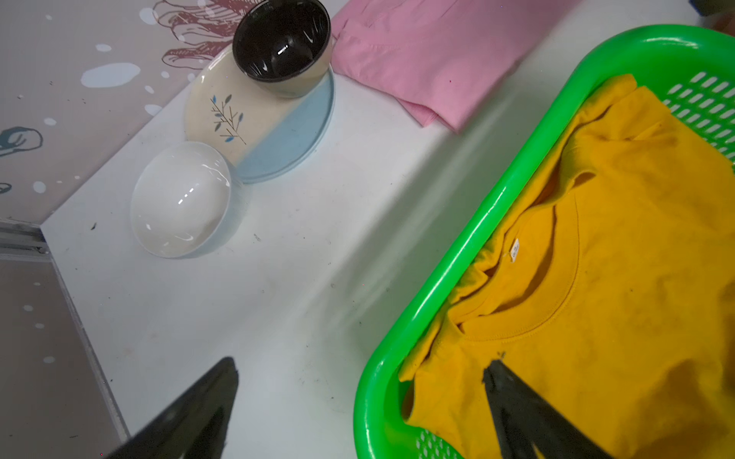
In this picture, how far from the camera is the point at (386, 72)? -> Roughly 31.1cm from the viewpoint.
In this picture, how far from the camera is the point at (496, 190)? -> Roughly 17.7cm from the viewpoint.
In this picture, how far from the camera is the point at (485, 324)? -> Roughly 21.3cm from the viewpoint.
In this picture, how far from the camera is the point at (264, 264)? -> Roughly 30.2cm from the viewpoint.
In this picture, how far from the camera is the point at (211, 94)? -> Roughly 36.0cm from the viewpoint.
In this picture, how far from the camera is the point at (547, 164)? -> Roughly 19.7cm from the viewpoint.
